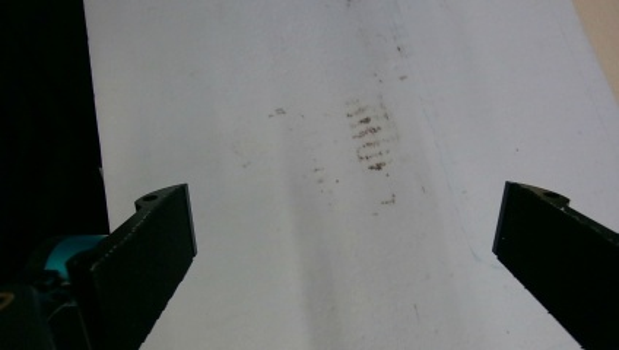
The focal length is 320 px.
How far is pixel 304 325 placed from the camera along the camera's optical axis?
0.858 ft

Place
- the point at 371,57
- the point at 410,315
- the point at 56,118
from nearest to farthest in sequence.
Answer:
1. the point at 410,315
2. the point at 371,57
3. the point at 56,118

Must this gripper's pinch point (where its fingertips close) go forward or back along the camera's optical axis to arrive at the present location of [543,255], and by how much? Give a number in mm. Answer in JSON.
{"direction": "back", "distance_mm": 30}

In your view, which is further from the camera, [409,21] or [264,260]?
[409,21]

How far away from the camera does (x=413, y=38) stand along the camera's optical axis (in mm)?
322

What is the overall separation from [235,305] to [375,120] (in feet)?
0.677

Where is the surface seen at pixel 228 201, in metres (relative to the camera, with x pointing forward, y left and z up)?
(0.278, 0.071, -0.024)

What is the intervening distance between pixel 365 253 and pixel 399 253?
1.18 inches

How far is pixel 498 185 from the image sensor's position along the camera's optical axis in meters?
0.297

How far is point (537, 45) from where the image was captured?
0.331 m

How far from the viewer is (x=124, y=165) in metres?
0.279

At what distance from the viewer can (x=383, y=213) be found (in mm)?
284

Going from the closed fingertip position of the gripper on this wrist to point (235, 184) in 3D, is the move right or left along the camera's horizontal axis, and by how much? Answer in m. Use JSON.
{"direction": "left", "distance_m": 0.074}

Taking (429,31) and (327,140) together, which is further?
(429,31)

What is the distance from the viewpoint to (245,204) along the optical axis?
279 millimetres

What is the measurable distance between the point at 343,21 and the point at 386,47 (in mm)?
51

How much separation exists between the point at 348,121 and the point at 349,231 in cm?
10.2

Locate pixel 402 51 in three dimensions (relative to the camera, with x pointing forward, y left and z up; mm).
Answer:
(318, -93, 123)

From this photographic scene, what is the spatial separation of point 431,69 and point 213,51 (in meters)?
0.215

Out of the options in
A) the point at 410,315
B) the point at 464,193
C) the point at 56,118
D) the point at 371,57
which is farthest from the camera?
the point at 56,118

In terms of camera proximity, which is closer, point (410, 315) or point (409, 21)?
point (410, 315)

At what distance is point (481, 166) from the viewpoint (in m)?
0.300

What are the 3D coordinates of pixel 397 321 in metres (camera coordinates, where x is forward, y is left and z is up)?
(0.267, -0.075, -0.124)

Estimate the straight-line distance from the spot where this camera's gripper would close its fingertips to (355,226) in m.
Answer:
0.176

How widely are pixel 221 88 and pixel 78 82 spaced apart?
18.6cm

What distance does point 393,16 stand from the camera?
0.325 meters

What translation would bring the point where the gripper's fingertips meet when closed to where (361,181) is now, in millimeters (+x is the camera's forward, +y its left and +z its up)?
(176, -38, 0)
